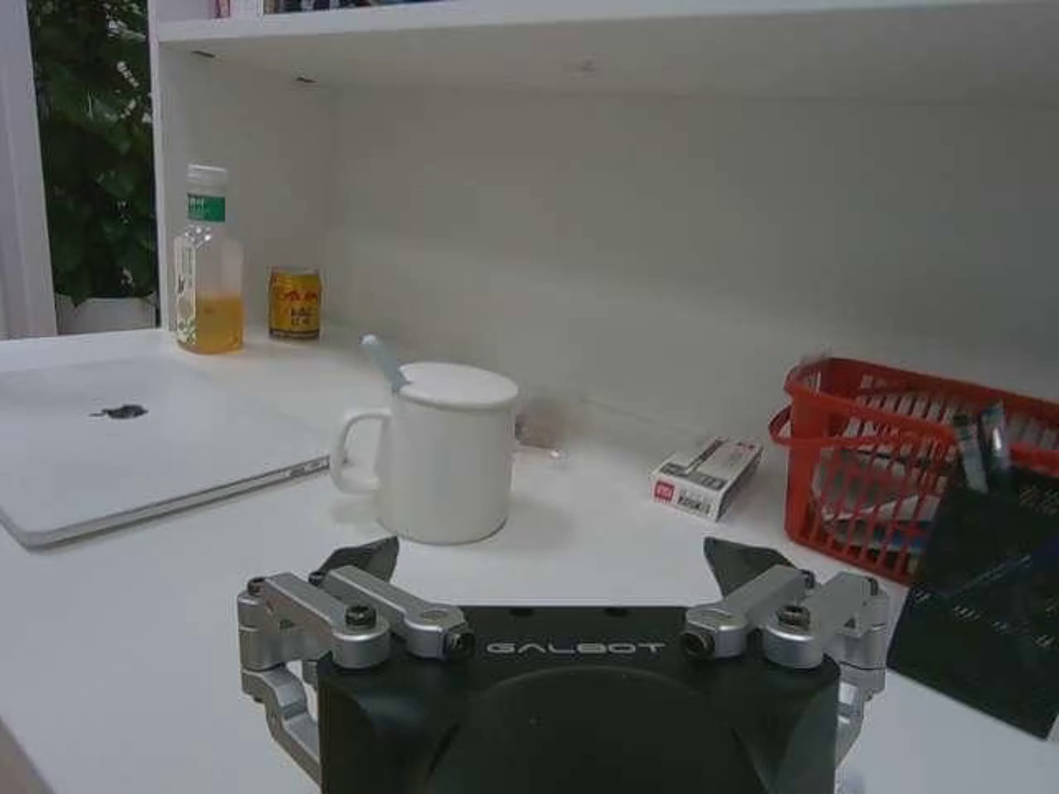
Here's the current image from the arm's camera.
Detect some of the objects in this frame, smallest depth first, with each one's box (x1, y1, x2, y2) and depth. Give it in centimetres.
black pen holder: [889, 470, 1059, 738], 31.3 cm
pen: [980, 402, 1011, 478], 35.1 cm
pen: [951, 414, 988, 493], 35.6 cm
white mug: [329, 362, 518, 544], 39.2 cm
red plastic basket: [769, 357, 1059, 582], 41.2 cm
silver laptop: [0, 357, 328, 546], 44.2 cm
small white box: [650, 437, 763, 521], 50.4 cm
plastic juice bottle: [174, 164, 243, 354], 70.3 cm
gold beverage can: [270, 268, 321, 339], 80.1 cm
green leafy plant: [28, 0, 157, 304], 217.5 cm

